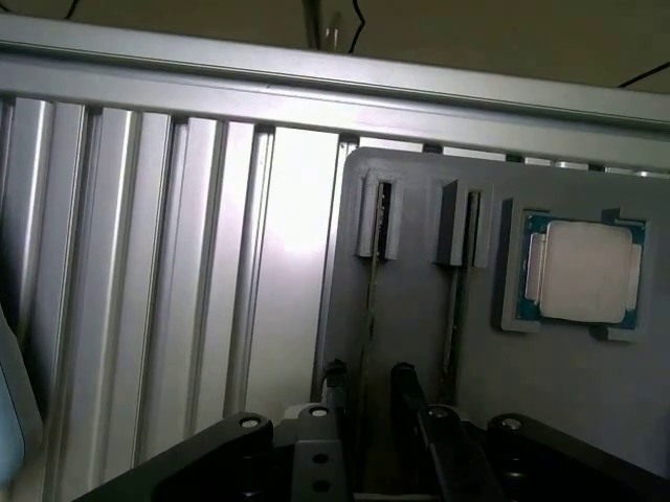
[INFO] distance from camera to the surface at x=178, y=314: 195 millimeters
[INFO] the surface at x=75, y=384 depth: 191 millimeters
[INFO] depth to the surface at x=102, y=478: 193 millimeters
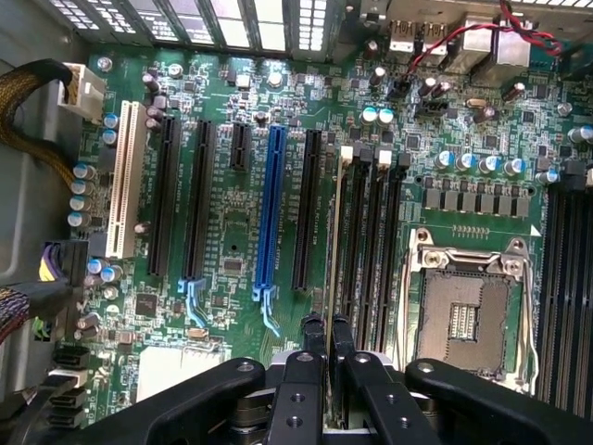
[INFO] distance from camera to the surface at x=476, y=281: 209 millimeters
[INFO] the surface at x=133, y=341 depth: 210 millimeters
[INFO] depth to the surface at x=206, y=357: 204 millimeters
